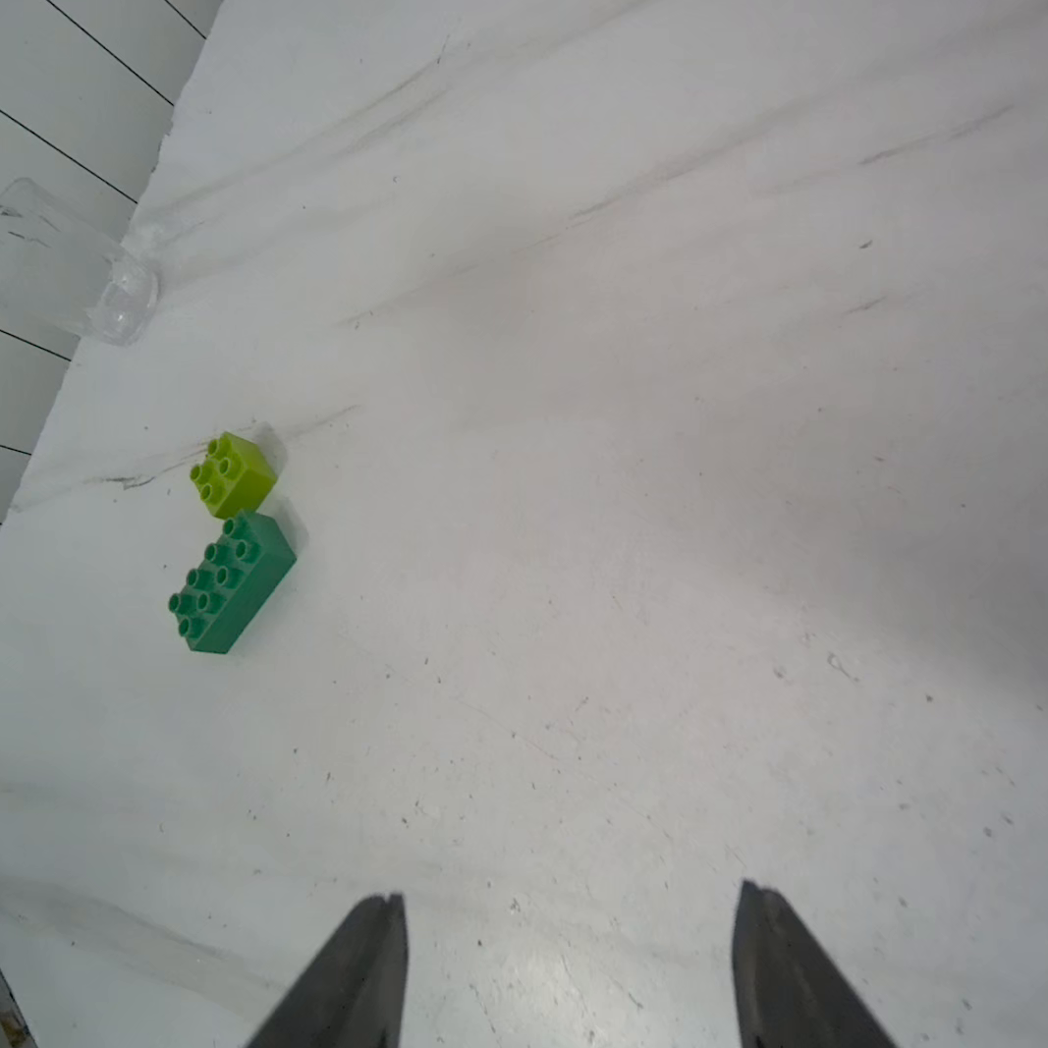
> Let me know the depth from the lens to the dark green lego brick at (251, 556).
12 inches.
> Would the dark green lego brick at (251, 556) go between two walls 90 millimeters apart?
Yes.
